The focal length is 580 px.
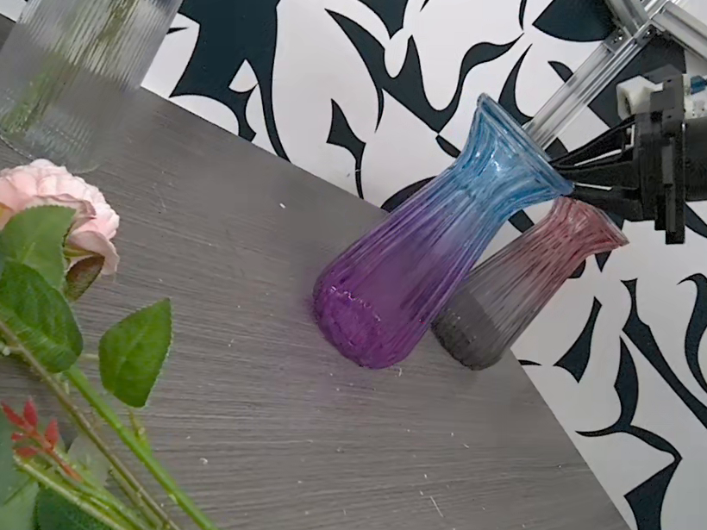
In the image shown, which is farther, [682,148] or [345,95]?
[345,95]

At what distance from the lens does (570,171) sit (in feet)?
1.52

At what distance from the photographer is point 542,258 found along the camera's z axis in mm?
639

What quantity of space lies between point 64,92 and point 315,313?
25.4 cm

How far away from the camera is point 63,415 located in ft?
0.90

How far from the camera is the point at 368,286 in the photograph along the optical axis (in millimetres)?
493

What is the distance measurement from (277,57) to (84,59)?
33.7 centimetres

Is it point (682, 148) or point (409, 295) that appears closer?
point (682, 148)

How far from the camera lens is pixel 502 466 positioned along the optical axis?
571 mm

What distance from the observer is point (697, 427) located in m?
0.73

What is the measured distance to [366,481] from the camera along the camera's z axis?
40.6 centimetres

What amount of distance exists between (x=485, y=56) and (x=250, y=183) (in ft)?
1.35

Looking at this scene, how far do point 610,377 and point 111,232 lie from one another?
71.4 centimetres

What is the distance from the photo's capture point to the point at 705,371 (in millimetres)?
741

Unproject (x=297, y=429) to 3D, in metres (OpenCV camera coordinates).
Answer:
(-0.039, 0.107, 0.394)

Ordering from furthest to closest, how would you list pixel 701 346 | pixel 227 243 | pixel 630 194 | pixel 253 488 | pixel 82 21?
pixel 701 346 → pixel 227 243 → pixel 630 194 → pixel 82 21 → pixel 253 488

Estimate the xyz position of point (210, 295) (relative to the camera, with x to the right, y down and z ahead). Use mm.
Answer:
(-107, 22, 432)

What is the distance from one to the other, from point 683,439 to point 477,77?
53.1cm

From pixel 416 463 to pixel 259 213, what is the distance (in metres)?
0.27

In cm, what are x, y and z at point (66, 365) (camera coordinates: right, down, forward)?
(-12.2, 4.0, 24.0)

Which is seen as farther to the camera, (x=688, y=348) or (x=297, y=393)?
(x=688, y=348)

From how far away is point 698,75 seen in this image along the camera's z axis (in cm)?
82.6

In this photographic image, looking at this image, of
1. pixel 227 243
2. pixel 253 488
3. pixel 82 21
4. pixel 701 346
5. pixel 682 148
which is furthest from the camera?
pixel 701 346
